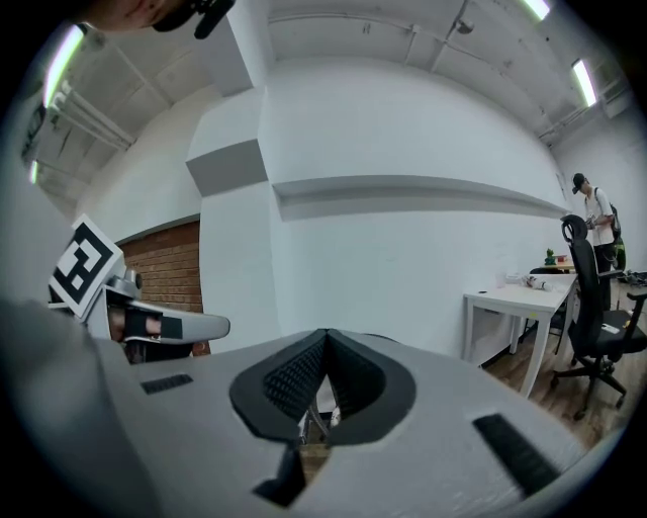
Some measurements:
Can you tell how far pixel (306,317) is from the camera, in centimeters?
Roughly 81.6 cm.
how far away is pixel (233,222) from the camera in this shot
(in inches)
Roughly 27.0 in.
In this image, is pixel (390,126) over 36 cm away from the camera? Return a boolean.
True
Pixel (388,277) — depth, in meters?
Roughly 0.833 m.
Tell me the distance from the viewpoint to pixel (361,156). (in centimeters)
Roughly 73.7 cm.
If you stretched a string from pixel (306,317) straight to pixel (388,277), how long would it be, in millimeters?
Roughly 516 mm.
